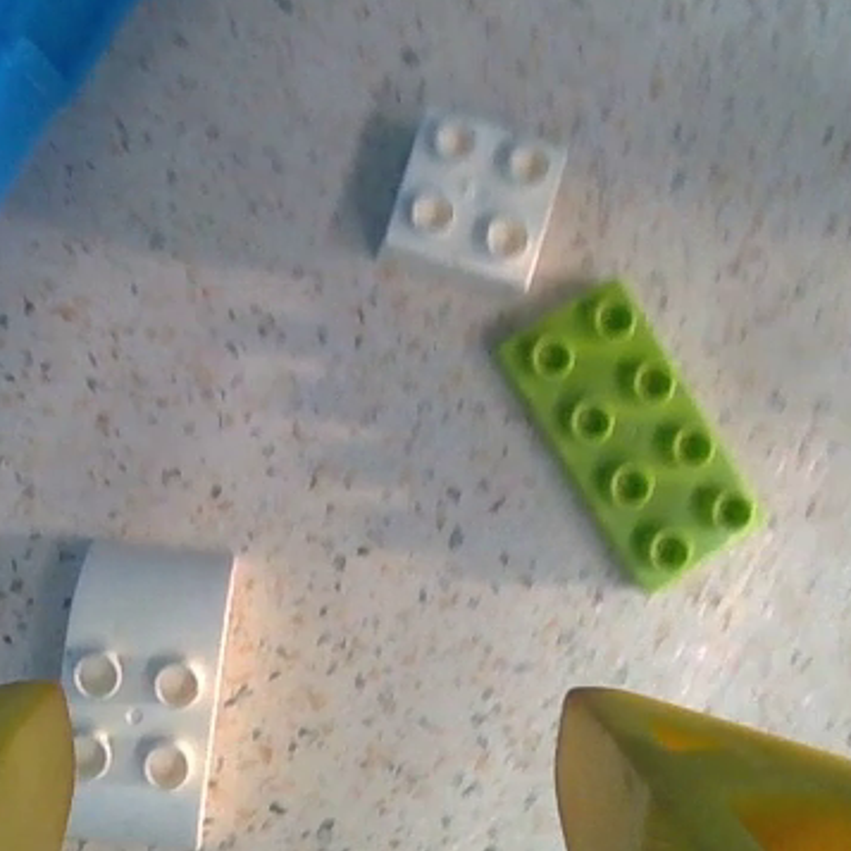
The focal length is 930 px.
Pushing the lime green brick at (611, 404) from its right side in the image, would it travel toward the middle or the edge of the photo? the middle
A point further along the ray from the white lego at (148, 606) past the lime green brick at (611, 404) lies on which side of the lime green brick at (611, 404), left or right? right
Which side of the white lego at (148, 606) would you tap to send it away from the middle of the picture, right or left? right
